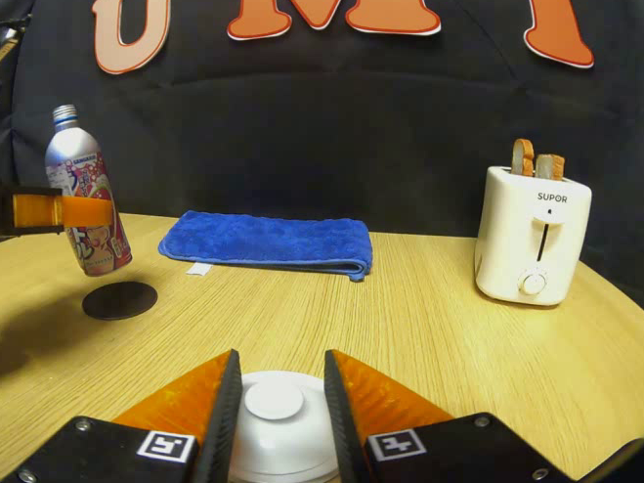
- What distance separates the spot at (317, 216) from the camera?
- 56.4 cm
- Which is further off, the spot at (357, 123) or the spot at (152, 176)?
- The spot at (152, 176)
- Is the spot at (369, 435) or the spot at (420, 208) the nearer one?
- The spot at (369, 435)
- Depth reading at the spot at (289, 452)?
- 9.2 cm
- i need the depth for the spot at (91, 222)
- 20.5 cm
